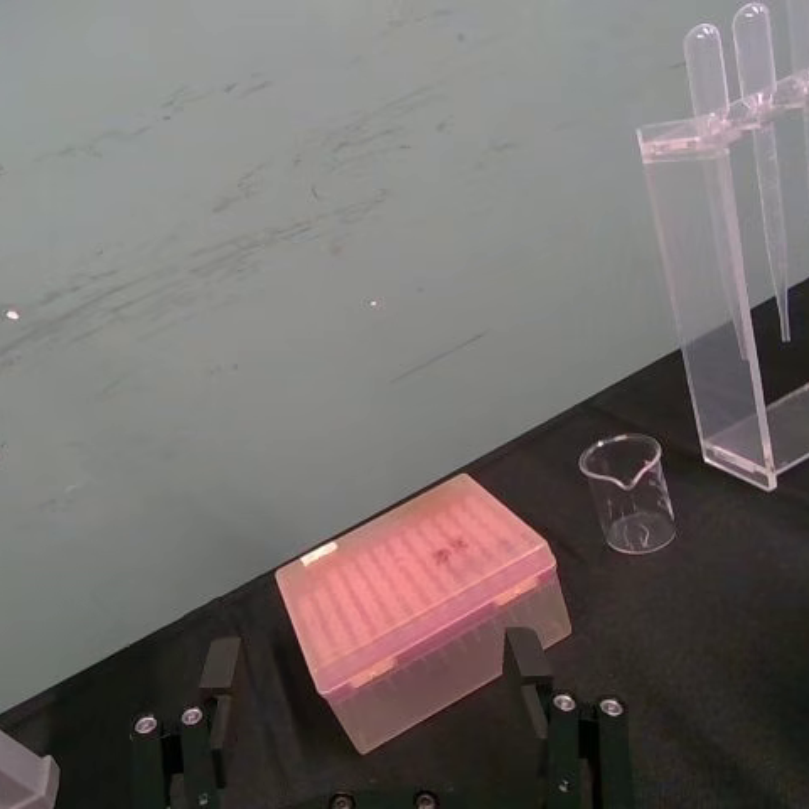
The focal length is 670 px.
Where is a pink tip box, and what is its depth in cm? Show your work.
Location: (422, 597)
Endpoints: (309, 668), (546, 543)
Span in pixels = sqrt((546 - 309)**2 + (668 - 543)**2) = 268 px
Actual span ~ 11.4 cm
Distance from the camera = focal length * actual span / span in pixels = 670 * 11.4 / 268 = 28.5 cm
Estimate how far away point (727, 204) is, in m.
0.276
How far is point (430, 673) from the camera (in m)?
0.288
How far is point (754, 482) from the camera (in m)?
0.329
